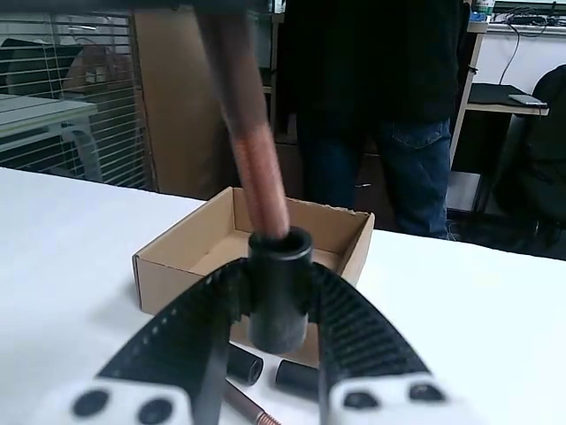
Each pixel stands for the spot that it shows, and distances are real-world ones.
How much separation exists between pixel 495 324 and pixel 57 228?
0.495 metres

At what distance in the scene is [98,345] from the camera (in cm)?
32.5

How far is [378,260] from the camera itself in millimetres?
460

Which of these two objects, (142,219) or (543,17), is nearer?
(142,219)

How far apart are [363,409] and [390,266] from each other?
393 millimetres

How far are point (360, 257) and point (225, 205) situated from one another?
0.171 metres

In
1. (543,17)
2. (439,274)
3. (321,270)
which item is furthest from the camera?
(543,17)

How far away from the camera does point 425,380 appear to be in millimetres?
81

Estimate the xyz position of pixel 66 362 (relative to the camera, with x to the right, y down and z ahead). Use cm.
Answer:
(-17.2, 11.5, 30.7)

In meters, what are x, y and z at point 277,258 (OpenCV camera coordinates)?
(-0.004, 0.013, 0.116)

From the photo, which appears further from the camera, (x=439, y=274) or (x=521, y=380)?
(x=439, y=274)

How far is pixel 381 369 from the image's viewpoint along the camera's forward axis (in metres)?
0.085

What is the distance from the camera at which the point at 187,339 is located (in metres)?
0.096

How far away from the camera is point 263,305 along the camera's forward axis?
4.97 inches

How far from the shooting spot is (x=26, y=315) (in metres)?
0.350

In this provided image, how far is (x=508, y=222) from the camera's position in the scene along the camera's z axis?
2.000 metres

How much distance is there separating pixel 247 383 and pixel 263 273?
0.199 meters

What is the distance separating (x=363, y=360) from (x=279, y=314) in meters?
0.043

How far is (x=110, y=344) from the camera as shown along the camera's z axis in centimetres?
32.6

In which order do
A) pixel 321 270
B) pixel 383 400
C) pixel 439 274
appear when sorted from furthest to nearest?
pixel 439 274 → pixel 321 270 → pixel 383 400

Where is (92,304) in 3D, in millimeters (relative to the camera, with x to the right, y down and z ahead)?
(-184, 84, 371)

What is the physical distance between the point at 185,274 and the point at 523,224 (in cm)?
207.9

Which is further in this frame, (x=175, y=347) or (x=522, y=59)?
(x=522, y=59)
